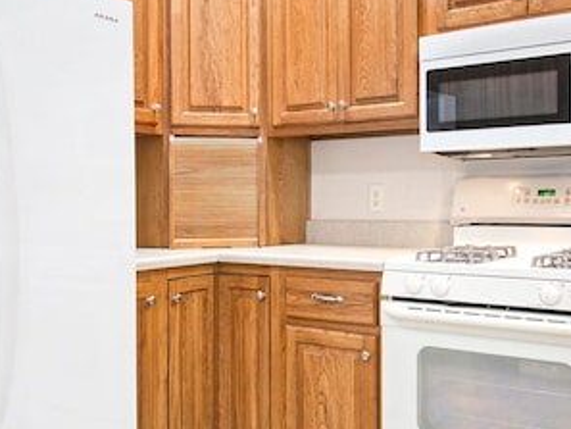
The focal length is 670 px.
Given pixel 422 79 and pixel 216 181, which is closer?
pixel 422 79

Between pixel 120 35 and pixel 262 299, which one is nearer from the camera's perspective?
pixel 120 35

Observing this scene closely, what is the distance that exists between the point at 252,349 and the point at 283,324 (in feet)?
0.59

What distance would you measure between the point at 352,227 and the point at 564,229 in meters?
0.96

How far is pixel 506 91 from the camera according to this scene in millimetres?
2201

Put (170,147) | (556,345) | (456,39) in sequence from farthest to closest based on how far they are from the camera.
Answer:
(170,147) → (456,39) → (556,345)

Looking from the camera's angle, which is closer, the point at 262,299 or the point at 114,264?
the point at 114,264

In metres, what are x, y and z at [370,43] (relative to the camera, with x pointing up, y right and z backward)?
(0.68, 0.34, -2.60)

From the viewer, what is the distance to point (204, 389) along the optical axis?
2.65 metres

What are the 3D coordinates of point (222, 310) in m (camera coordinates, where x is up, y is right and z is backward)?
(-0.38, -0.24, -2.67)

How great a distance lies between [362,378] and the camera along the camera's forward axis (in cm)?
231

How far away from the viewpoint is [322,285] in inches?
94.4

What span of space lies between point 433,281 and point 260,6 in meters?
1.48

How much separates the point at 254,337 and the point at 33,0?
1392 mm

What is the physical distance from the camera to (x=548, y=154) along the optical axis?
2393 mm

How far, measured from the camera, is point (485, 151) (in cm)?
232

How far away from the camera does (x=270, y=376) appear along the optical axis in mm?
2546

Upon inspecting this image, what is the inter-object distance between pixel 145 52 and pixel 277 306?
1.15 m

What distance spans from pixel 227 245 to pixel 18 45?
1304 millimetres

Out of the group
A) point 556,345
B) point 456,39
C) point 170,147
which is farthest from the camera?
point 170,147

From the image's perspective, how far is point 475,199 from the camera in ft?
8.34

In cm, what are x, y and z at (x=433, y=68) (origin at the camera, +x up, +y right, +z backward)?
(53, 54, -236)

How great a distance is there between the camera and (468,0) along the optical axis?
2.35 m
